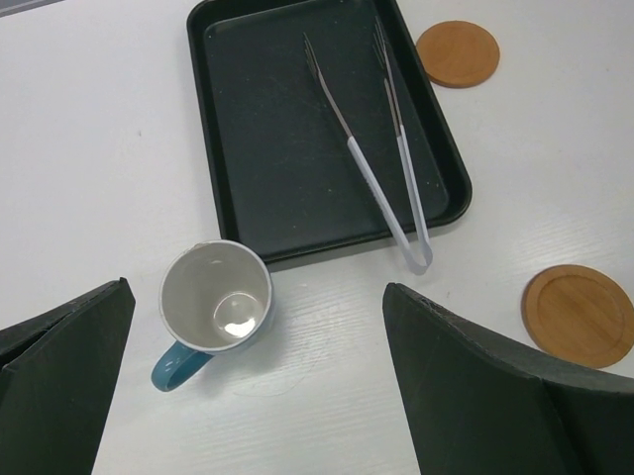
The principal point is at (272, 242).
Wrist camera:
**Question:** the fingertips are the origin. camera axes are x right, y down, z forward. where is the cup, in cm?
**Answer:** (-4.6, 3.1, 23.5)

